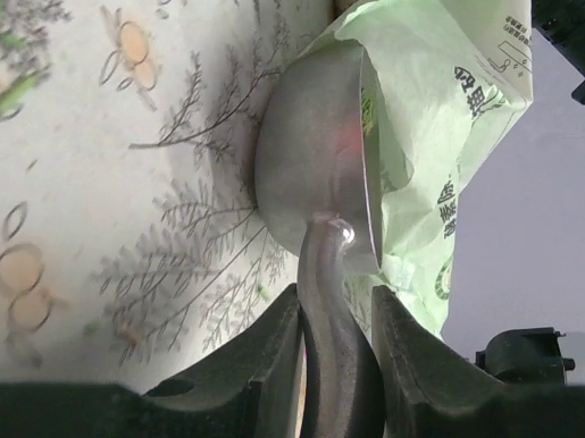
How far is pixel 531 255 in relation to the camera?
679 mm

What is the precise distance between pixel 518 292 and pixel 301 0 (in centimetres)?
61.8

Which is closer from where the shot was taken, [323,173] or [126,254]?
[126,254]

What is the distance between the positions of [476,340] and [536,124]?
1.147ft

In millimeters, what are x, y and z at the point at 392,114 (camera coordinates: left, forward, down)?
(-37, 176, -38)

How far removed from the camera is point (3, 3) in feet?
0.302

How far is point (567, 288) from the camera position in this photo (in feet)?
2.216

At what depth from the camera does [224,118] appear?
0.164m

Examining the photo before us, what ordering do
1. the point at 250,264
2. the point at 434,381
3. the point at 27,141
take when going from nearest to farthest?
the point at 434,381
the point at 27,141
the point at 250,264

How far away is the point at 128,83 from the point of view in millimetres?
122

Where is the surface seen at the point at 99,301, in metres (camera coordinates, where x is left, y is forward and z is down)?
(0.042, 0.111, 0.018)

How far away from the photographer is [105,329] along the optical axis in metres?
0.113

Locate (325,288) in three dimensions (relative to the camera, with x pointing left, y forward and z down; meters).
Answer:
(-0.009, 0.126, 0.018)

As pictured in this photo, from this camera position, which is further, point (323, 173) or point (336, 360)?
point (323, 173)

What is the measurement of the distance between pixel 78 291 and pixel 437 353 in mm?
74

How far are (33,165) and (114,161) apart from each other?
0.070ft

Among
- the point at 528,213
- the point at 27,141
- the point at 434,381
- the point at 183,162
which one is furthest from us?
the point at 528,213

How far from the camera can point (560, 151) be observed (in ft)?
2.036

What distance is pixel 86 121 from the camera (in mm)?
109

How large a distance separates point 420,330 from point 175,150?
82 millimetres

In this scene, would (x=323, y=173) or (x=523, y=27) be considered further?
(x=523, y=27)

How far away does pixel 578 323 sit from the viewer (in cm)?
68.7
